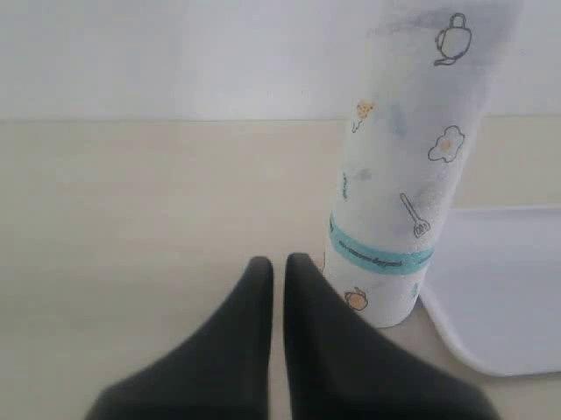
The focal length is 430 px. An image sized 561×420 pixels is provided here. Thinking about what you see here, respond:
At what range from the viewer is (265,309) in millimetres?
88

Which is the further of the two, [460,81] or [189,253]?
[189,253]

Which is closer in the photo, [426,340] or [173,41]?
[426,340]

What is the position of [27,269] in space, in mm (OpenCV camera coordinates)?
(-222, 70, 386)

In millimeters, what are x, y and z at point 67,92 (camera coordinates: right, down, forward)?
(-304, -142, 628)

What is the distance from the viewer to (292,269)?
0.10 metres

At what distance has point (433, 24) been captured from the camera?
0.719 ft

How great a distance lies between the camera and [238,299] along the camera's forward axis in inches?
3.52

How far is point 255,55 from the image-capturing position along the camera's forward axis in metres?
0.63

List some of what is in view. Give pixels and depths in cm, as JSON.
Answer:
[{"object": "roll", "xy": [399, 184], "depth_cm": 26.9}]

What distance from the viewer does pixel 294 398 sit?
9.6cm

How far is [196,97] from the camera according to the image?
653 millimetres

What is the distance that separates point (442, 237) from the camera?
0.44m

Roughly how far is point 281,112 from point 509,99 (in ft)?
1.23

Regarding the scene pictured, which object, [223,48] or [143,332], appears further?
[223,48]

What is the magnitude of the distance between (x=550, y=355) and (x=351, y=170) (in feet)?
0.69

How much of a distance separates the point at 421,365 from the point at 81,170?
0.55 metres

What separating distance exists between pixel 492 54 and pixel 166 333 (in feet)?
0.94
